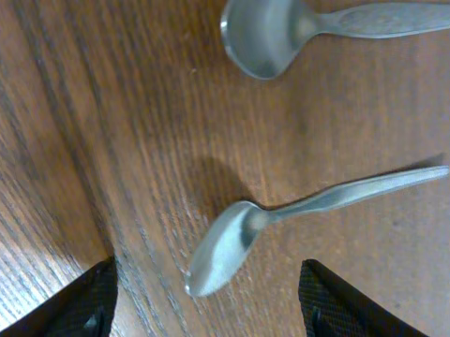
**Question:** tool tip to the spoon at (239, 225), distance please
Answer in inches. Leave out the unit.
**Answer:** 1.0

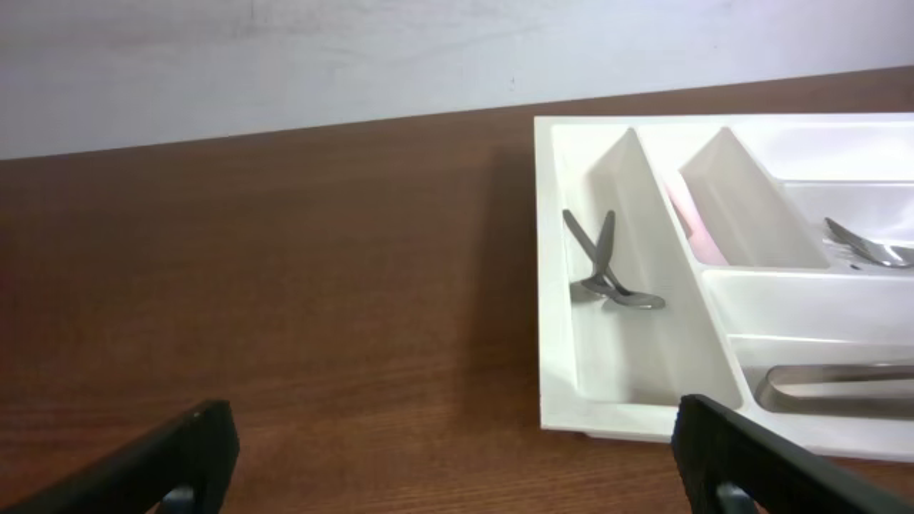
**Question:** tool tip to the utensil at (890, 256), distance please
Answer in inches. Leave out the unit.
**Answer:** 15.9

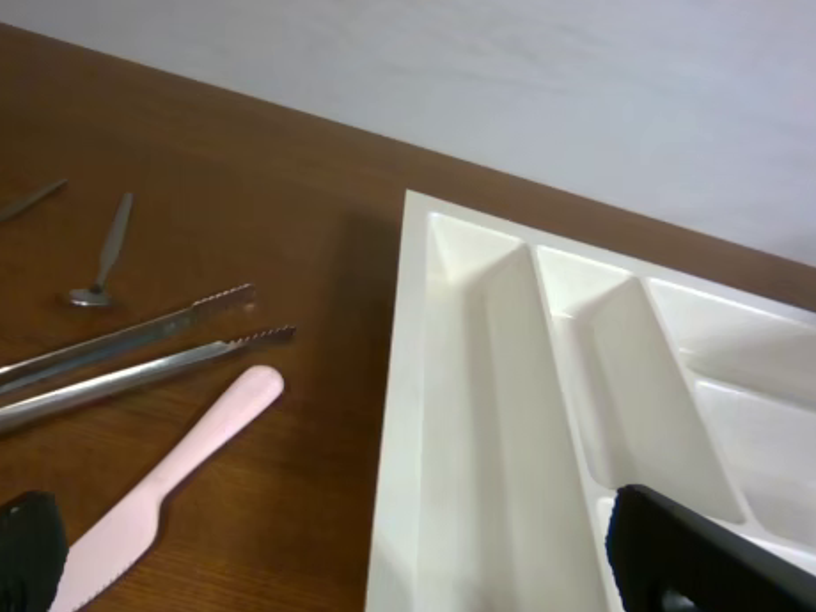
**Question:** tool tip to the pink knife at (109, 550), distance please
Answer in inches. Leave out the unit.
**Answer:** 6.5

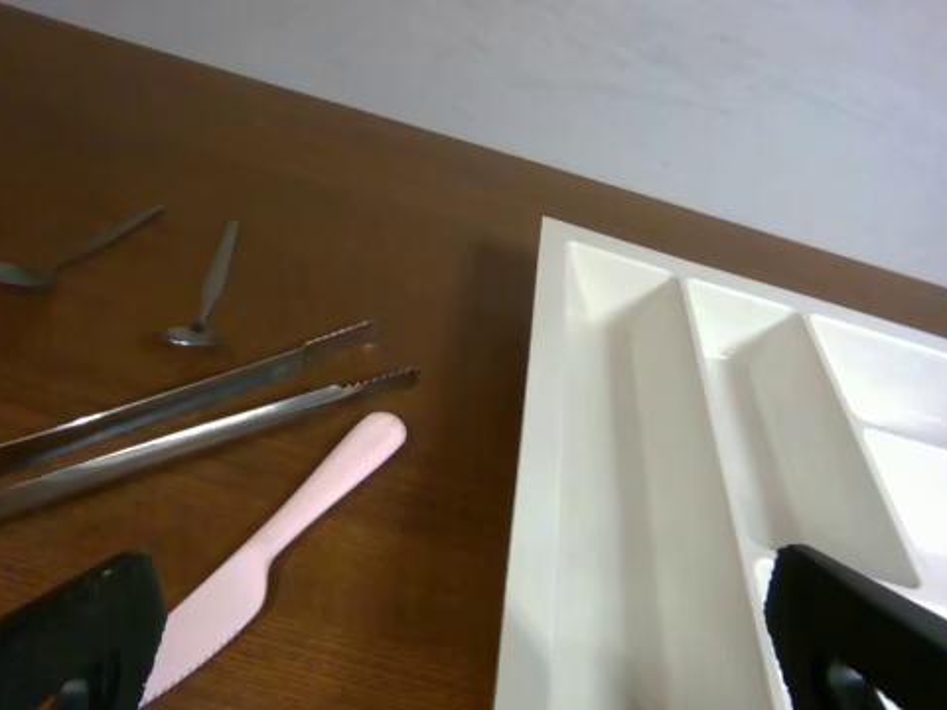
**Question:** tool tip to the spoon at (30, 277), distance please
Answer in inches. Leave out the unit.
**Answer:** 12.9

